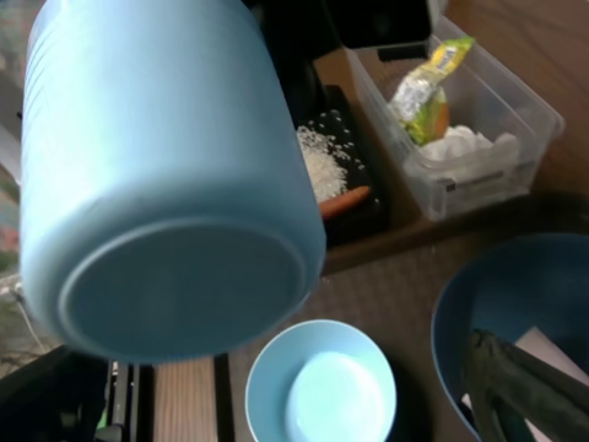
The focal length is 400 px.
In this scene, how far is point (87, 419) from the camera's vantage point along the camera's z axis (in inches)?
3.41

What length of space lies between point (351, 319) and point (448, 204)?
0.499ft

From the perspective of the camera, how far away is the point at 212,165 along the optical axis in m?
0.065

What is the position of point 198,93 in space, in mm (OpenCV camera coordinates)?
(-18, -24, 74)

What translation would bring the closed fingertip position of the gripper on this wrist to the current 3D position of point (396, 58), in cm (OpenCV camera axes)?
(5.1, -10.8, 8.7)

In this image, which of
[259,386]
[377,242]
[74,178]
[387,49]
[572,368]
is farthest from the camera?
[377,242]

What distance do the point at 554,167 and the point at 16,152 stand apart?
0.561 metres

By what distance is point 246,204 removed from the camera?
0.066m

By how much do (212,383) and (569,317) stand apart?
325 mm

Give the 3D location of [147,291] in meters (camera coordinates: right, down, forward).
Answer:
(-0.026, 0.013, 0.070)

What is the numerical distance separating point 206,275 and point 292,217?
0.019m

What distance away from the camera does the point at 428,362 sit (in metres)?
0.352

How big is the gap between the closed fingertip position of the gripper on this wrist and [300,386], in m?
0.291

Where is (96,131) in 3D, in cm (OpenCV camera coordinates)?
(-3.4, -1.5, 6.7)

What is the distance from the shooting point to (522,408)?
0.252 ft

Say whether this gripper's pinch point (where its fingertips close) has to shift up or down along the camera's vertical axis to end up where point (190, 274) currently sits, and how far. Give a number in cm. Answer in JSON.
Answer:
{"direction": "up", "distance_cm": 2.5}

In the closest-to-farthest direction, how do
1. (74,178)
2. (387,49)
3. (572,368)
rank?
(74,178), (387,49), (572,368)

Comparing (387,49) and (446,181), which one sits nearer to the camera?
(387,49)

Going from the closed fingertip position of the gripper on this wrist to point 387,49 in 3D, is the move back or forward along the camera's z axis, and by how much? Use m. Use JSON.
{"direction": "forward", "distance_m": 0.079}

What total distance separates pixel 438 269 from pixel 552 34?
0.447 metres

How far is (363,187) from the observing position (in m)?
0.482

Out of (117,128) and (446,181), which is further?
(446,181)

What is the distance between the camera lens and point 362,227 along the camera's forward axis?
445mm

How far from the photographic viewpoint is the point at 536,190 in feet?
1.428

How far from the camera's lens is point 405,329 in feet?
1.232

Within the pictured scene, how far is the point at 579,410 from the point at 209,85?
3.27 inches

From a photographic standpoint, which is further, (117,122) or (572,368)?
(572,368)
